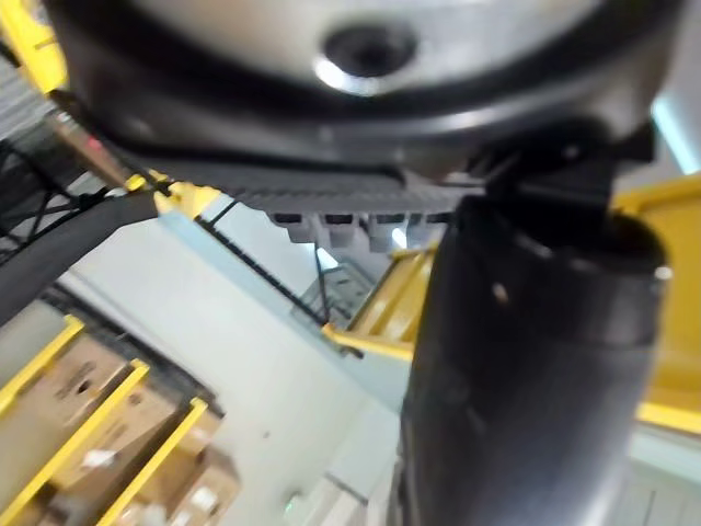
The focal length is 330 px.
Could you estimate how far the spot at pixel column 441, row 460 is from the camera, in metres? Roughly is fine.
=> ~0.06 metres
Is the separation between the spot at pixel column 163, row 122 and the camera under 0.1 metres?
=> Yep
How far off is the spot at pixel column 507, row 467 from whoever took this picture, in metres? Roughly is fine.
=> ~0.05 metres
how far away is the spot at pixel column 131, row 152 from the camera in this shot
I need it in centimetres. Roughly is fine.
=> ~5 centimetres
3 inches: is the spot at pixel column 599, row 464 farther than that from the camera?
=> Nope
